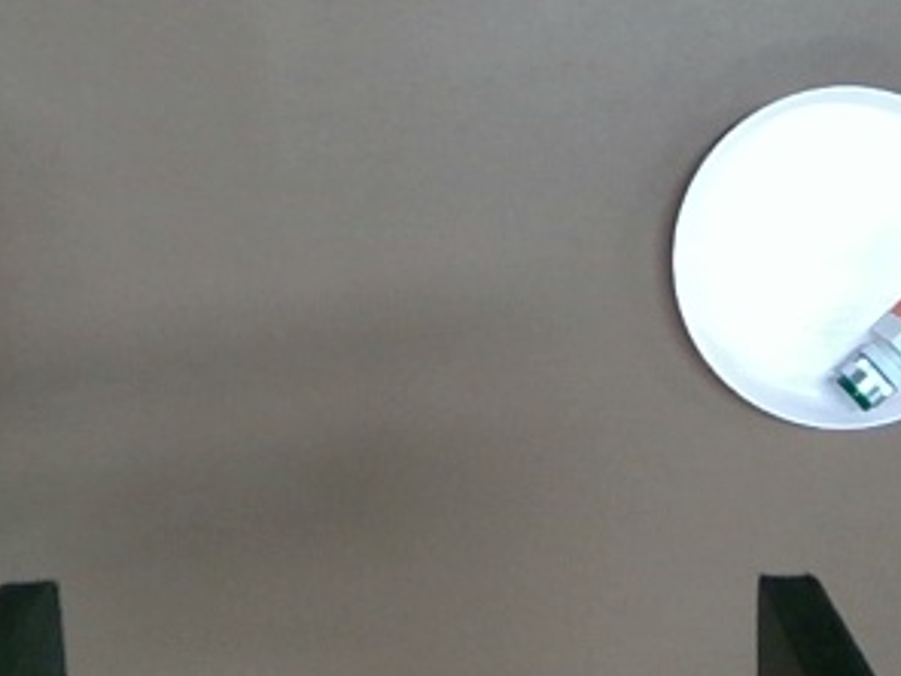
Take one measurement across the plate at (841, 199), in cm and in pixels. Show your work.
Real size: about 18.4 cm
Opposite edges: (844, 86), (844, 427)
Size in the image = 427 - 86 = 341 px
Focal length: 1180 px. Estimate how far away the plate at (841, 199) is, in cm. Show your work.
Depth = focal length * real size / size in the image = 1180 * 18.4 / 341 = 63.7 cm
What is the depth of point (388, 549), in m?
0.657
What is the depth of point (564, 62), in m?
0.644
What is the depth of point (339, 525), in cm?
65.7
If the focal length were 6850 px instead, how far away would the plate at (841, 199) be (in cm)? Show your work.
Depth = focal length * real size / size in the image = 6850 * 18.4 / 341 = 369.6 cm
